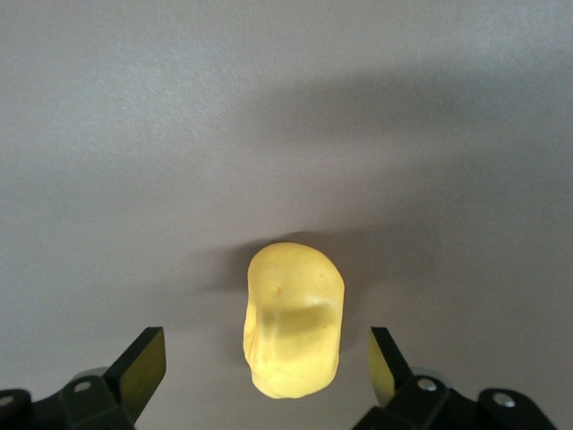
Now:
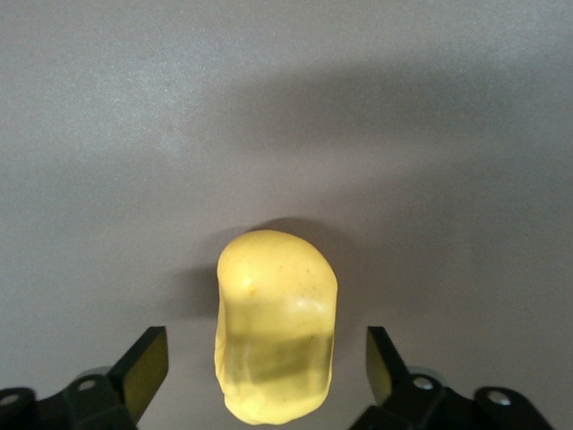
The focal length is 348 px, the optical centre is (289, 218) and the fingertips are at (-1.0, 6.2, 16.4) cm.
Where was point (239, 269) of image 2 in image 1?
[267, 273]
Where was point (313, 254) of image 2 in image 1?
[326, 262]
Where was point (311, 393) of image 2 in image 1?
[323, 373]
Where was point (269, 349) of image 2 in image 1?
[291, 337]
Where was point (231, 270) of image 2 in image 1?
[260, 274]
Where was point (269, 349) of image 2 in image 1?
[291, 337]
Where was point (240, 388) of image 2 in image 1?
[266, 368]
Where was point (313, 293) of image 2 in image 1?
[326, 293]
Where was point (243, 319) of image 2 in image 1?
[270, 313]
